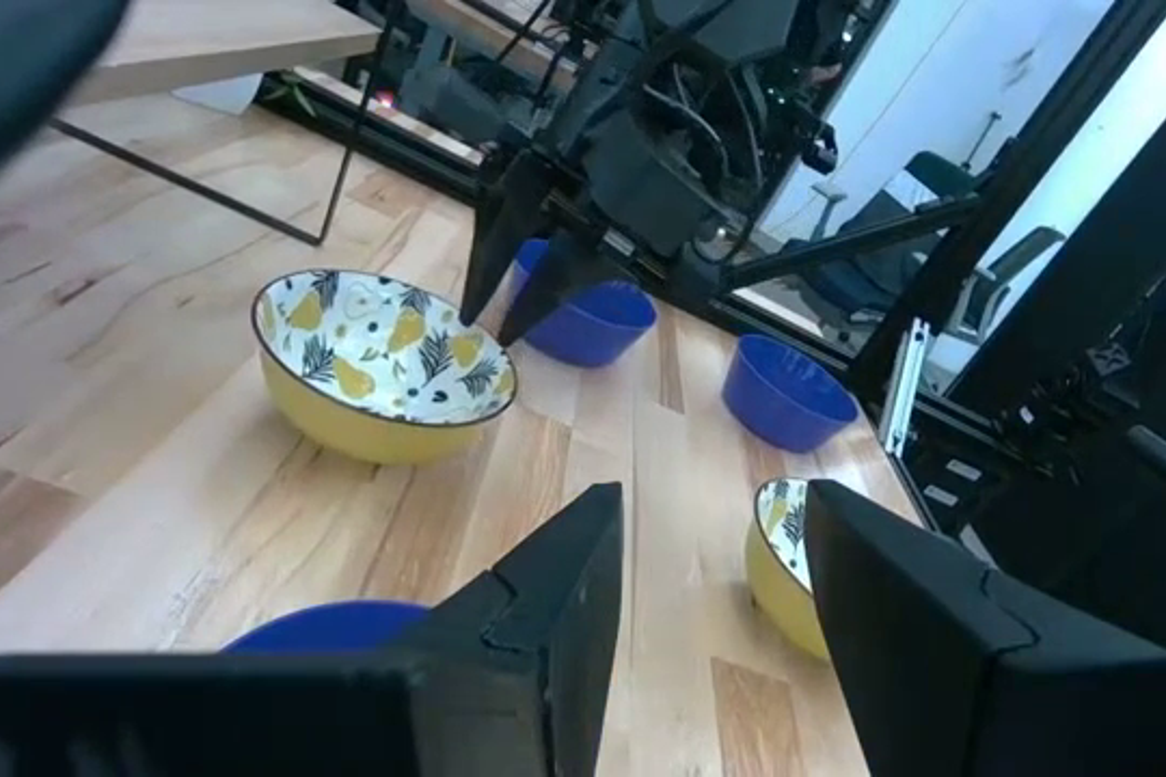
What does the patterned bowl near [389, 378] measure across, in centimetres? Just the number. 11.5
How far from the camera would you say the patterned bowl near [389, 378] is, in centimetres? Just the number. 36.9
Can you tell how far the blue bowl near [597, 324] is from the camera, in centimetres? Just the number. 49.7
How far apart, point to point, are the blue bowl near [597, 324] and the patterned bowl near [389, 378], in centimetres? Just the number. 16.7
